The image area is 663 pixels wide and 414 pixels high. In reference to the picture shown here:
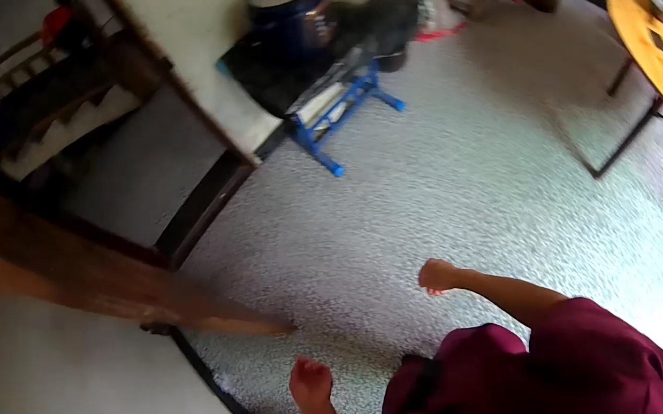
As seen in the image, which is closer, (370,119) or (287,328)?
(287,328)

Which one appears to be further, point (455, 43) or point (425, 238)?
point (455, 43)

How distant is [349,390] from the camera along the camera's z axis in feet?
4.132

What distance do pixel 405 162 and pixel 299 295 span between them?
819 millimetres

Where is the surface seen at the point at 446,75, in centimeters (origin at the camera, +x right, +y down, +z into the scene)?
(62.6, -75.0, 165.8)

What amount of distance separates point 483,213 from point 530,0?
1.566 m

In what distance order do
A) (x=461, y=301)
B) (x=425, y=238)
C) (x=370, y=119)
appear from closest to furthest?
(x=461, y=301)
(x=425, y=238)
(x=370, y=119)

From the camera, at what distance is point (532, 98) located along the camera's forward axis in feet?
4.882

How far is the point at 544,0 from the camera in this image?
5.058 feet

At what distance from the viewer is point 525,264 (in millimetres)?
1232

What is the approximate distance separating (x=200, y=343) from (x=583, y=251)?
1.937 meters

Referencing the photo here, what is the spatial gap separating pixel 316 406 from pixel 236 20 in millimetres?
1154

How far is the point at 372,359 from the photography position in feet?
4.199

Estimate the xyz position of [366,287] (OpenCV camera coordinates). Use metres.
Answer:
(0.143, 0.349, 1.391)

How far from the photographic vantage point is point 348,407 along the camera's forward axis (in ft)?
4.040

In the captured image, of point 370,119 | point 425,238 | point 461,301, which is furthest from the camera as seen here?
point 370,119

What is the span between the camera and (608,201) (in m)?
1.188

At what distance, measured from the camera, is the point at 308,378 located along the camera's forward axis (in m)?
0.540

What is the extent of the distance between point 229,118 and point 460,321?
1300mm

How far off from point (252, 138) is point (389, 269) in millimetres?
913

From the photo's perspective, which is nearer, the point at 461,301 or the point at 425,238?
the point at 461,301

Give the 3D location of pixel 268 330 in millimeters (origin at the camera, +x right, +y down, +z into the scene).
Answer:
(-318, 576, 1456)

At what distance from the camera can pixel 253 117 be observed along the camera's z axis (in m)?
1.493
